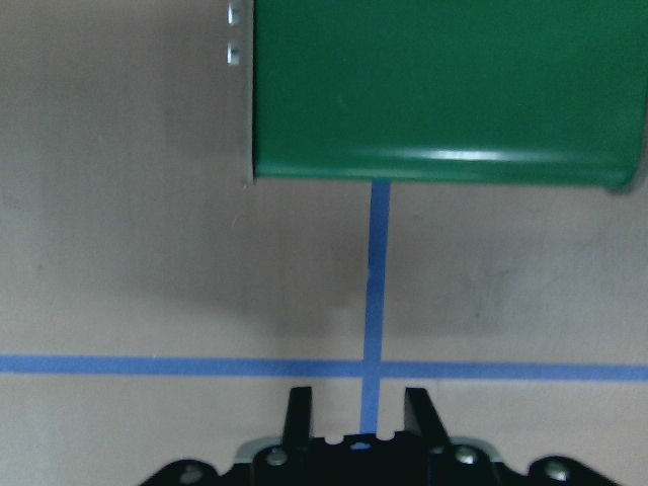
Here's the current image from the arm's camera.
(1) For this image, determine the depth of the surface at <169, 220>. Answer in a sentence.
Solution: The surface at <169, 220> lies at roughly 244 millimeters from the camera.
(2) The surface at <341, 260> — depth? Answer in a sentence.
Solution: The camera is separated from the surface at <341, 260> by 253 millimeters.
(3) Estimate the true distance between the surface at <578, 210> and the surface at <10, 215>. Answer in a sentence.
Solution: The direct distance between the surface at <578, 210> and the surface at <10, 215> works out to 302 millimeters.
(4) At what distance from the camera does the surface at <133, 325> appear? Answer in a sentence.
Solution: From the viewpoint of this photo, the surface at <133, 325> is 250 millimeters away.
